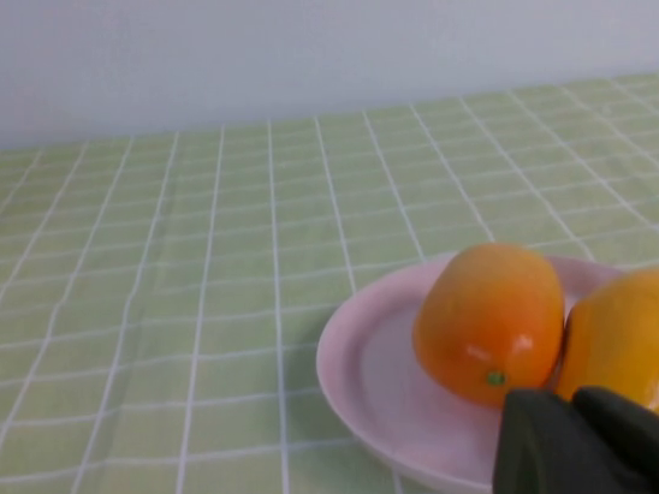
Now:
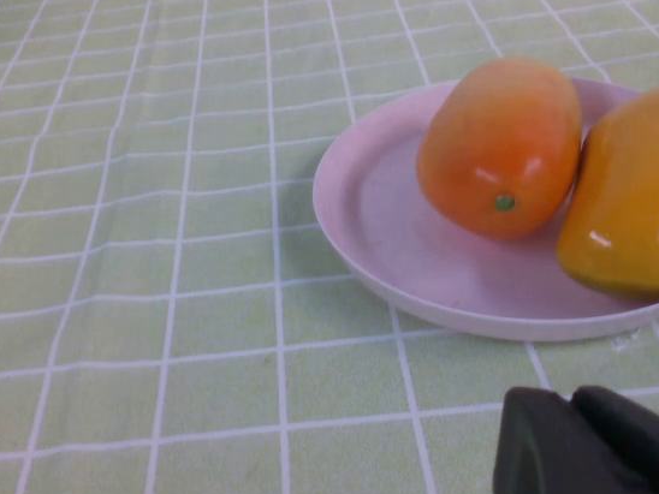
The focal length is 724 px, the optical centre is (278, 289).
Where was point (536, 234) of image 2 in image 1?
hidden
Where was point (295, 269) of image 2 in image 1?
[300, 433]
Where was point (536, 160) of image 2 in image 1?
[523, 340]
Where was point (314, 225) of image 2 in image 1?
[317, 389]
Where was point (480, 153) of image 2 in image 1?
[470, 328]
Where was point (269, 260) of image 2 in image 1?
[276, 423]
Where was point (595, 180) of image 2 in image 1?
[577, 355]
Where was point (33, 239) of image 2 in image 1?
[50, 402]
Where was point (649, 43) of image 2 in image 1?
[624, 221]
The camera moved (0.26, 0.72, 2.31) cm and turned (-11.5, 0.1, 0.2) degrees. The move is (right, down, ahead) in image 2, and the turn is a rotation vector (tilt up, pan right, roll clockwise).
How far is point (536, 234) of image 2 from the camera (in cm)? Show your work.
In image 1: hidden, so can't triangulate
Depth ≈ 31.7 cm
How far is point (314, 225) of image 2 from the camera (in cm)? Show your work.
In image 1: (317, 389)
Lens distortion: small
Corrected for the turn = (317, 389) rotated by (11.5, -0.1, -0.2) degrees = (316, 243)
Disparity in y = 243 - 225 = 18 px
Pixels from centre = 243 - 289 = -46 px
Depth = (focal length * move down - pixels from centre * move ahead) / disparity = (724 * 0.72 - (-46) * 2.31) / 18 = (521.28 - (-106.26)) / 18 = 627.54 / 18 = 34.9 cm
